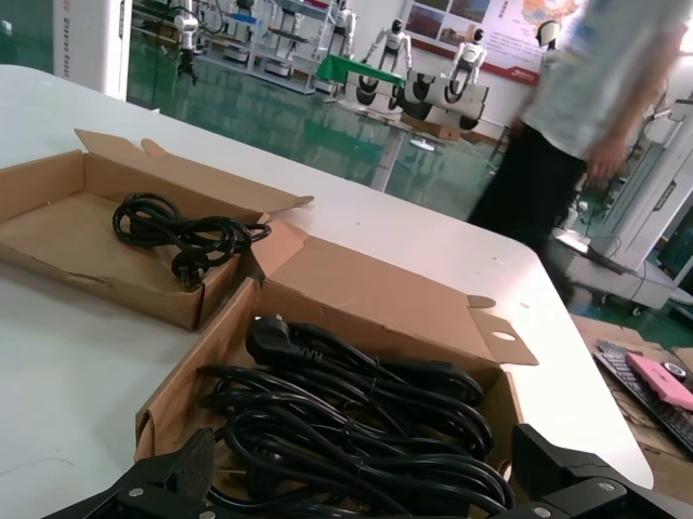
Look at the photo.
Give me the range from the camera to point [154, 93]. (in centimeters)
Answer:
328.0 centimeters
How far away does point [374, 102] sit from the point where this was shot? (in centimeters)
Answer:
174.5 centimeters
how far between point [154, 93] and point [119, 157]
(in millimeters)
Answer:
3229 millimeters
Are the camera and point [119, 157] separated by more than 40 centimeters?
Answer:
yes
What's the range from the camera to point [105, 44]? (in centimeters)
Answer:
176.4 centimeters
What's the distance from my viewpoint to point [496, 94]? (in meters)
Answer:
4.400 meters
